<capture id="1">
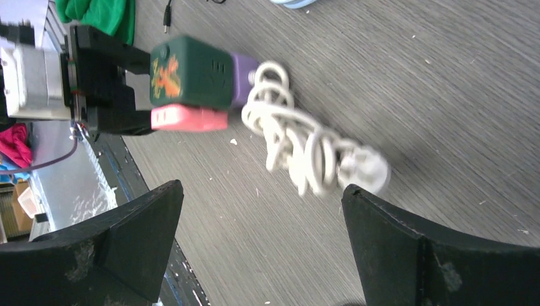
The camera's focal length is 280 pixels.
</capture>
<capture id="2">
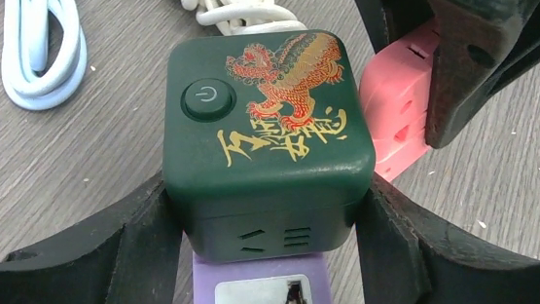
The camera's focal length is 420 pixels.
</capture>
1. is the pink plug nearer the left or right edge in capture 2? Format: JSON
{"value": "right"}
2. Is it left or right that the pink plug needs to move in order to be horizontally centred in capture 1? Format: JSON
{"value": "right"}
